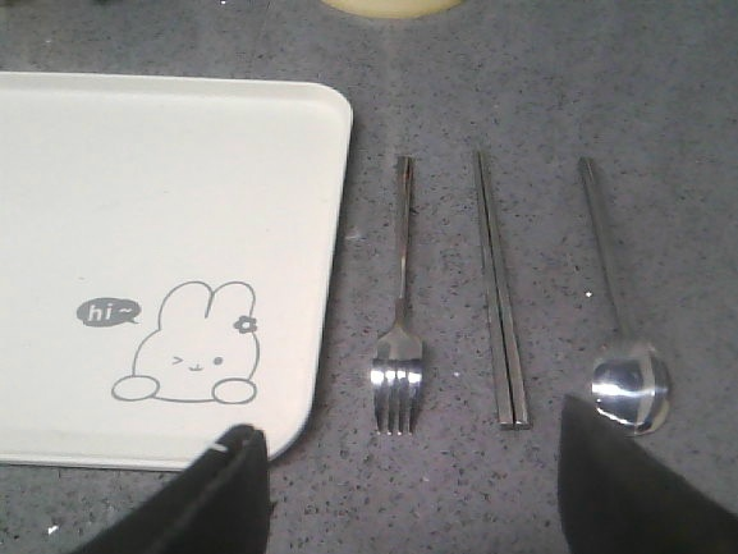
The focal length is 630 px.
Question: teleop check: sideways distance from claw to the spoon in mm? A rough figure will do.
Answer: right by 103 mm

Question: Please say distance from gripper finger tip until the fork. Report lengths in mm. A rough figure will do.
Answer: 190 mm

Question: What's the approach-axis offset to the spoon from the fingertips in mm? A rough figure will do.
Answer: 171 mm

